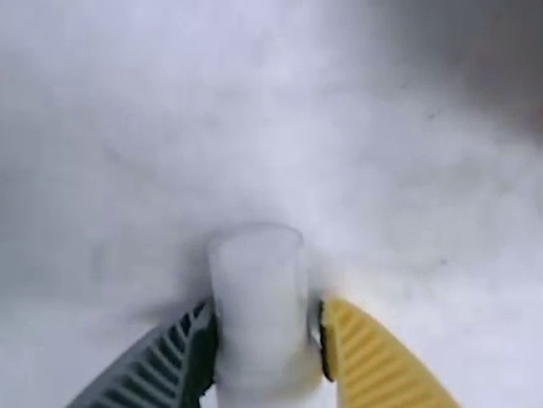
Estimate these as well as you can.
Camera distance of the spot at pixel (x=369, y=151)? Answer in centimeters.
11.2 centimeters
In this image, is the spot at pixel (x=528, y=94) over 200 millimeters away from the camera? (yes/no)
no
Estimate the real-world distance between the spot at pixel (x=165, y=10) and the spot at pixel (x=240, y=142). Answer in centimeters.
2.7 centimeters
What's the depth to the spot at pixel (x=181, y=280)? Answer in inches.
4.8 inches
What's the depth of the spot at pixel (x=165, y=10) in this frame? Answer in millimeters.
101 millimeters
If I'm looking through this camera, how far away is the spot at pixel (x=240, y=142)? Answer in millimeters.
111 millimeters
